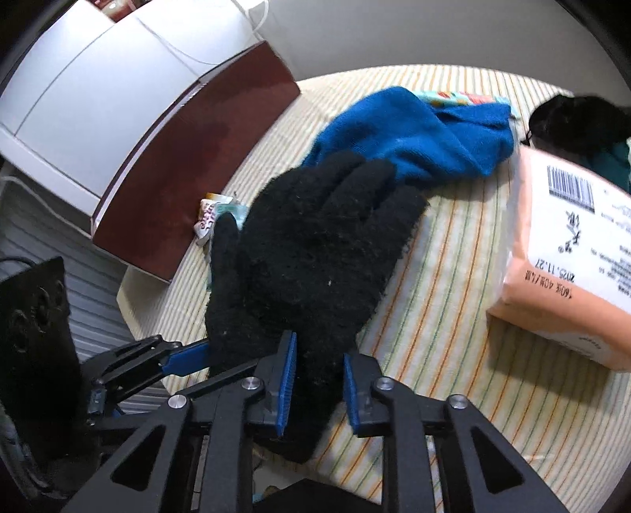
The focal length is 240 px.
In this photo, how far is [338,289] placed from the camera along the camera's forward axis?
0.104m

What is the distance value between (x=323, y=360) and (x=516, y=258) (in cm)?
8.8

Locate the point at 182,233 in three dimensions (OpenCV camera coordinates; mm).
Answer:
(-139, -42, 225)

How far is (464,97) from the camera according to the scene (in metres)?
0.137

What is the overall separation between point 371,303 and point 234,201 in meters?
0.175

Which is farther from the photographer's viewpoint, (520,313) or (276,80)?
(276,80)

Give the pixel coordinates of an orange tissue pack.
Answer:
[568, 252]

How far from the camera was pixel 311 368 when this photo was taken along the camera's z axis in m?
0.100

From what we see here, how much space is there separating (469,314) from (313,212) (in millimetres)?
94

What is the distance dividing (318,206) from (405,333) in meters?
0.078

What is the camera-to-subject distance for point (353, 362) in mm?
92

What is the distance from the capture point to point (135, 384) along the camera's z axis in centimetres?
10.8

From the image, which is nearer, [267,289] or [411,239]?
[267,289]

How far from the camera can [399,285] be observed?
5.00 inches

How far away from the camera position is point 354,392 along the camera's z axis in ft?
0.247

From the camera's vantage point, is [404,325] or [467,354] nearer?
[467,354]

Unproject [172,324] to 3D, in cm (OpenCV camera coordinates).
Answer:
(-13.8, 4.9, 20.3)

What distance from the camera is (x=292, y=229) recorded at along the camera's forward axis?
0.119 m
